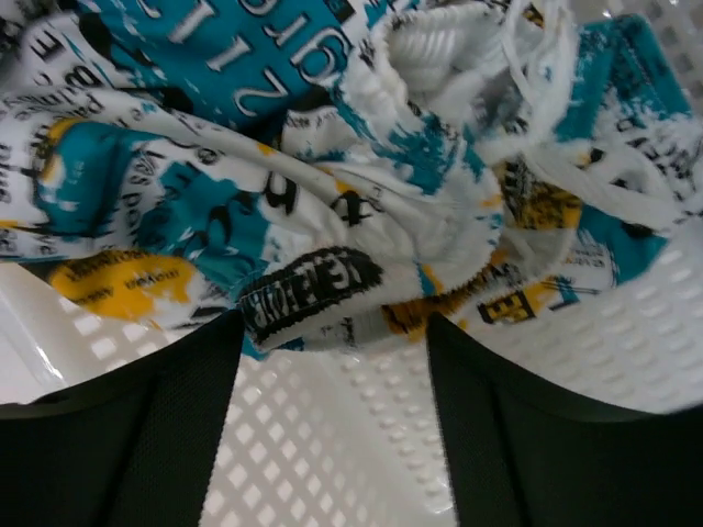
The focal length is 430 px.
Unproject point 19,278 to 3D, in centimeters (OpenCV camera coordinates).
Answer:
(-12.0, 0.3, 15.3)

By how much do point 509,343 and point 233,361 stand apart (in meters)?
0.14

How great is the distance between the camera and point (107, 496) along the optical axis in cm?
6.8

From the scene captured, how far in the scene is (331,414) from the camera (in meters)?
0.25

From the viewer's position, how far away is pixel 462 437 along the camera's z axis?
100 mm

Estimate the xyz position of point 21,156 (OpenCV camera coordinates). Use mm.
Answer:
(-83, -29, 107)

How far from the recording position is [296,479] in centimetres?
25.7

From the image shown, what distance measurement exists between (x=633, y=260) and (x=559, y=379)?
0.07 metres

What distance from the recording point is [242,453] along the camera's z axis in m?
0.25

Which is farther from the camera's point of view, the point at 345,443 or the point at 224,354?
the point at 345,443

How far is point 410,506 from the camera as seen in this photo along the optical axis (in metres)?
0.25

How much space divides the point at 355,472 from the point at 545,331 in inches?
5.37

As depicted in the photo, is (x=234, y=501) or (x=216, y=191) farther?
(x=234, y=501)

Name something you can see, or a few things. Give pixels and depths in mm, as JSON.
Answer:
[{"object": "shorts", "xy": [330, 187], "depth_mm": 124}]

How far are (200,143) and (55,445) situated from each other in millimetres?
87

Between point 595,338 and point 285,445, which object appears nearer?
point 595,338

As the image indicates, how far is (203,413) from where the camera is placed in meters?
0.11

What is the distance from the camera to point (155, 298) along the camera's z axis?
0.14 meters
